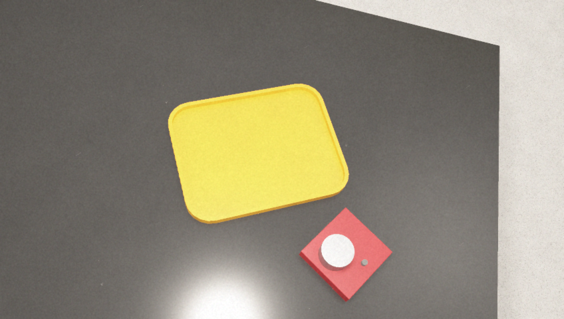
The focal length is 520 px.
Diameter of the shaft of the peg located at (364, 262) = 7mm
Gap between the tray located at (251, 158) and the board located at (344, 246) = 25mm
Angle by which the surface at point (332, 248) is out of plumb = 90 degrees
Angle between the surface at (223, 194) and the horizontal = 0 degrees
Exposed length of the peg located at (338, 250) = 22mm
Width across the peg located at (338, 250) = 41mm
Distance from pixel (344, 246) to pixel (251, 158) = 178mm
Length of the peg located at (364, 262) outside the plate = 7mm
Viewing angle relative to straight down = 27 degrees
